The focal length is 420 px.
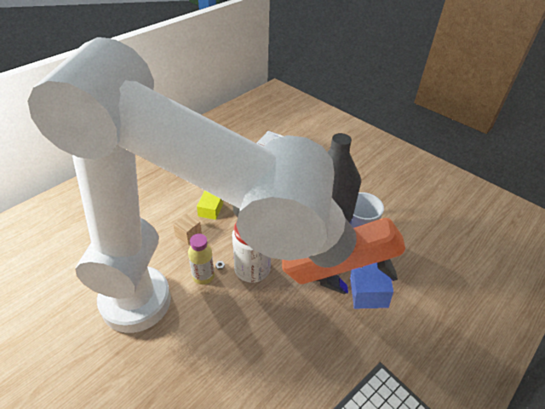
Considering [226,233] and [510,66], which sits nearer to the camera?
[226,233]

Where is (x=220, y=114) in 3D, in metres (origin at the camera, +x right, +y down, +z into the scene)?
(-0.153, -0.267, 1.237)

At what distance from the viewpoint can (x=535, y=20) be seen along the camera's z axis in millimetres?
1989

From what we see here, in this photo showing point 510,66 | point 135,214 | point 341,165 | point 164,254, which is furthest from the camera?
point 510,66

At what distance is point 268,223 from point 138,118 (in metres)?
0.173

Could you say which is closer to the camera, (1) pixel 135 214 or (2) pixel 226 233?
(1) pixel 135 214

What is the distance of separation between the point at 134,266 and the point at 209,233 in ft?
0.923

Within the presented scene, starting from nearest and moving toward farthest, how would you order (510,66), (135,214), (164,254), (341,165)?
1. (135,214)
2. (341,165)
3. (164,254)
4. (510,66)

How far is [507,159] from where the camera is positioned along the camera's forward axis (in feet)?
7.440

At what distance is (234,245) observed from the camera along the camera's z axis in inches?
29.98

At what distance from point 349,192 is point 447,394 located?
0.364 metres

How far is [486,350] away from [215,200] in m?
0.602

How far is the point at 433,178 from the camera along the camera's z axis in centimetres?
105.9

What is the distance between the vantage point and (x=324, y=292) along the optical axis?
805 mm

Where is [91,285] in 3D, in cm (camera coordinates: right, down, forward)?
(-28.4, 12.7, 65.5)

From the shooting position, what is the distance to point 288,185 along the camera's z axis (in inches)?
16.12

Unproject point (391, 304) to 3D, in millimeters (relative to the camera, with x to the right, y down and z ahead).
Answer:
(225, 190, 791)

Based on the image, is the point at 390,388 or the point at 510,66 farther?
the point at 510,66

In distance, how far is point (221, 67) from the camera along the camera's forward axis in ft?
4.138

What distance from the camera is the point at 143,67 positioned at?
0.477m

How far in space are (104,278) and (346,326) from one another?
0.422 m

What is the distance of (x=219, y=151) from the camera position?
0.431 meters

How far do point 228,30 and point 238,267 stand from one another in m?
0.752
